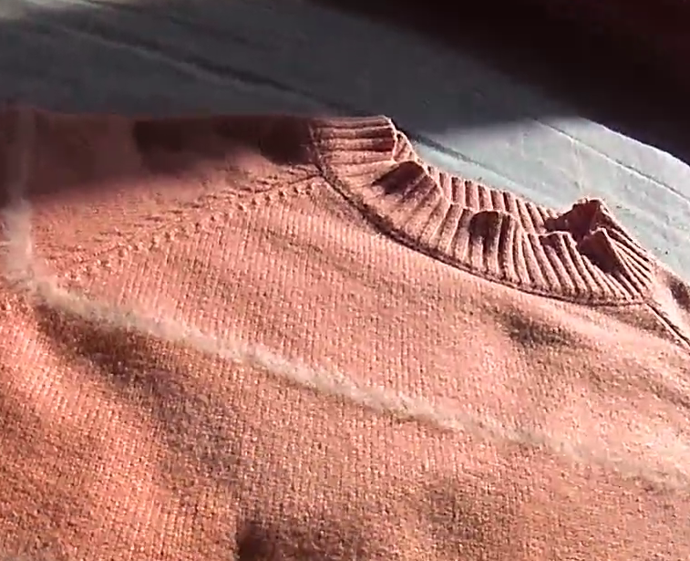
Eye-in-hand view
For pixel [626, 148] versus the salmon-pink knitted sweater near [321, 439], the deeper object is pixel [626, 148].
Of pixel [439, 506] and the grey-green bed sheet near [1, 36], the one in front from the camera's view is pixel [439, 506].
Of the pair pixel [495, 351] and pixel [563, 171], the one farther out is pixel [563, 171].
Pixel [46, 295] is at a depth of 20.4cm.
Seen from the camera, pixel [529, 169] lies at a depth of 40.6cm.
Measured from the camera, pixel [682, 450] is 26.1cm away.
